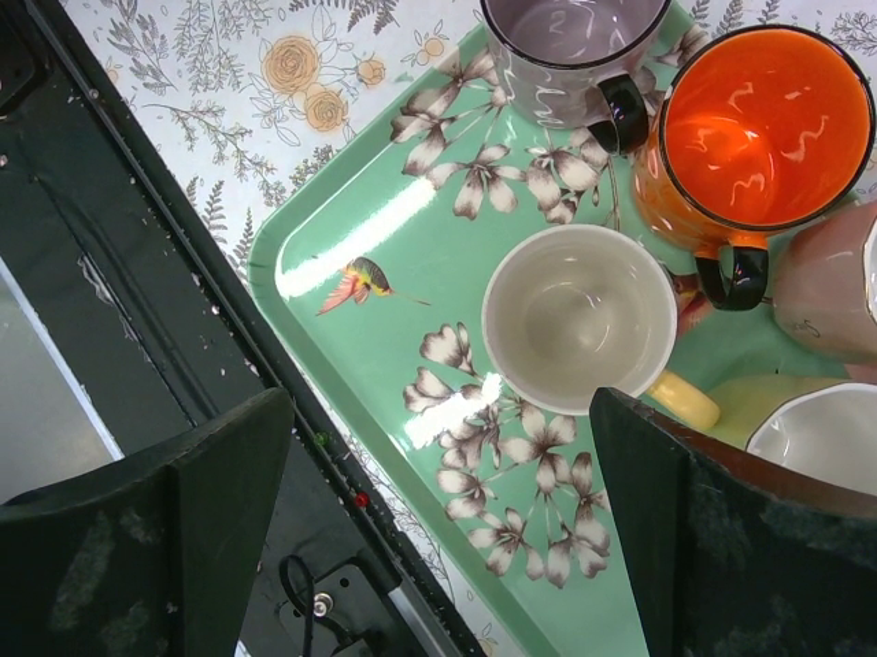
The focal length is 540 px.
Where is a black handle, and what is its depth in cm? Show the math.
Position in the image: (622, 133)
Endpoints: (600, 82), (634, 149)
Size in pixels = √((634 − 600)² + (149 − 82)²) = 75 px
True size ≈ 3.5 cm
Distance from the camera = focal length × true size / size in pixels = 540 × 3.5 / 75 = 25.2 cm
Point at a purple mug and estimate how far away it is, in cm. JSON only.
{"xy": [555, 37], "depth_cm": 32.2}
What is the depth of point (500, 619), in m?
0.324
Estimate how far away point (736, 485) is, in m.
0.078
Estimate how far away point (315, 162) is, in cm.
35.9
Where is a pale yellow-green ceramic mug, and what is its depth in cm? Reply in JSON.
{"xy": [811, 424], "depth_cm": 24.2}
